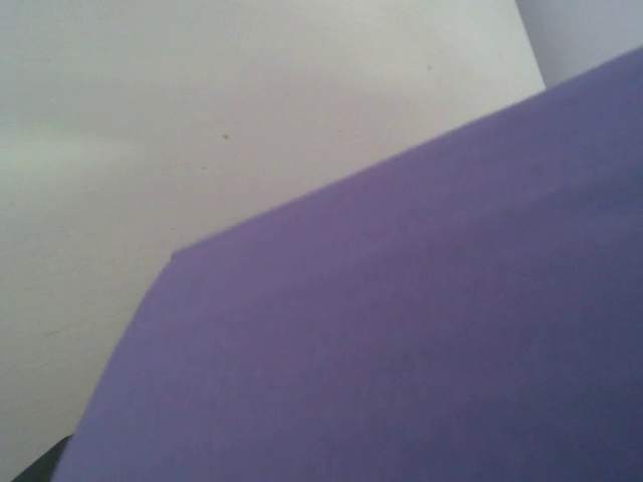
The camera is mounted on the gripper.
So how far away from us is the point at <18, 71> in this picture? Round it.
13 cm.
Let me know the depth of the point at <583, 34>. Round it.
57 cm.
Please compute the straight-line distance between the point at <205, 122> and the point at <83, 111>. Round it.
5 cm.
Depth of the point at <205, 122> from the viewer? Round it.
17 cm.
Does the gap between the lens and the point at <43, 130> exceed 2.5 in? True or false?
True.
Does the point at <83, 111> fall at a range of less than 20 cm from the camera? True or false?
True.
